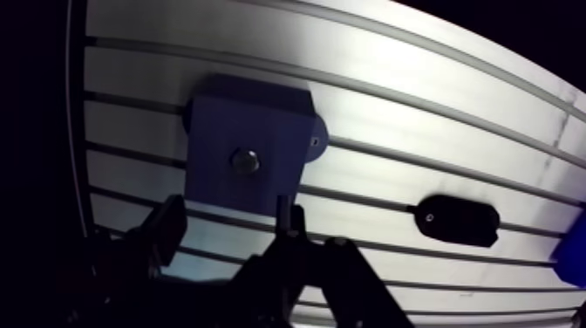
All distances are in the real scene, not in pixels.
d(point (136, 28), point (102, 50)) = 3.8 cm
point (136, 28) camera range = 23.2 cm
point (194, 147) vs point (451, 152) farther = point (451, 152)
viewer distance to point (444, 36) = 23.3 cm
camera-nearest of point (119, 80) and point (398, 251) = point (119, 80)
